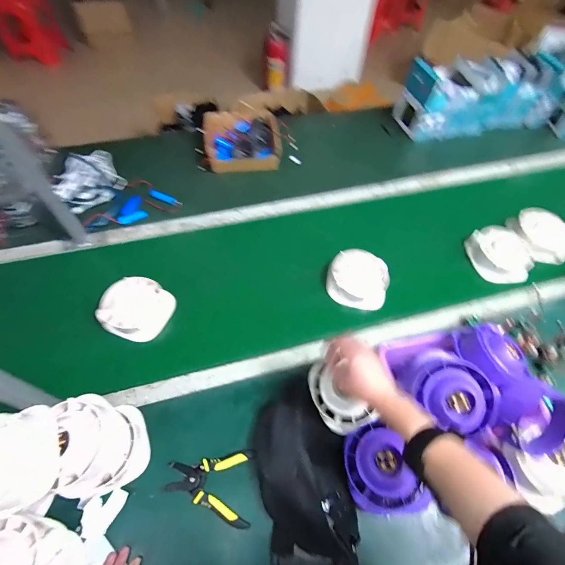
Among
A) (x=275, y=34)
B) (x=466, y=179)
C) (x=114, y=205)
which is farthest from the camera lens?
(x=275, y=34)

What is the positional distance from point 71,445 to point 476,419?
0.63m

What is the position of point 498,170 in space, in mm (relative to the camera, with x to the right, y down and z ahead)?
(680, -354, 1028)

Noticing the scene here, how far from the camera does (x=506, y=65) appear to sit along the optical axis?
3.454 feet

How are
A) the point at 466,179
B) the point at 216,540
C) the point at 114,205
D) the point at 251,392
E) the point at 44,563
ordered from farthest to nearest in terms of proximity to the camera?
the point at 466,179, the point at 114,205, the point at 251,392, the point at 216,540, the point at 44,563

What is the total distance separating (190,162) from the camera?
1.07 m

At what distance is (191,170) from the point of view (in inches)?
42.11

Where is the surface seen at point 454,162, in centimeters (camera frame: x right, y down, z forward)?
(57.9, -40.5, 109.9)

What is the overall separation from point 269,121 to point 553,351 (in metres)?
0.94

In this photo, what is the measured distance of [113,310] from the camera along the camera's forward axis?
0.71 meters

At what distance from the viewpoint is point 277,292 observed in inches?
33.55

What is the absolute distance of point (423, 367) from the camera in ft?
1.81

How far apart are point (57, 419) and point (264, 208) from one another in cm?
67.3

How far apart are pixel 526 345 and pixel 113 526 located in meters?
0.87

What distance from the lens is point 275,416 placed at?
600 mm

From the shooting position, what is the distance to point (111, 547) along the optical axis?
527 millimetres

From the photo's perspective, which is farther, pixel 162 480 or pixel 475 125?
pixel 475 125

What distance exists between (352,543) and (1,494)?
516mm

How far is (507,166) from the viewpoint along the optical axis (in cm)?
102.8

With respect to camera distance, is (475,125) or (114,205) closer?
(114,205)

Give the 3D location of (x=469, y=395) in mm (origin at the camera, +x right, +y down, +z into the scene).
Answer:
(290, 176, 505)

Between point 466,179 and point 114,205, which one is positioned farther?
point 466,179

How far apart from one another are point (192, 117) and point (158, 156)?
0.69 metres
